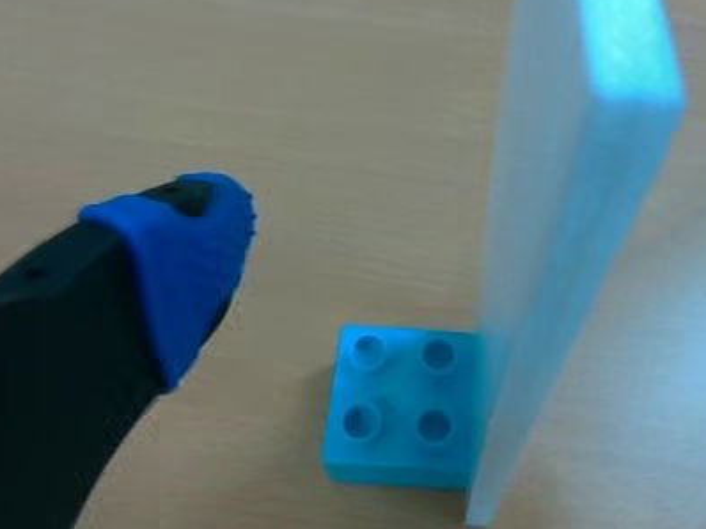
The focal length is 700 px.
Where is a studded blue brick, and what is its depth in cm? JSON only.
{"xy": [396, 405], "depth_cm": 15.4}
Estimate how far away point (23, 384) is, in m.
0.069
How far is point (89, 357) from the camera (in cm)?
7.8
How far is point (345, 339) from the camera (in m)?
0.161
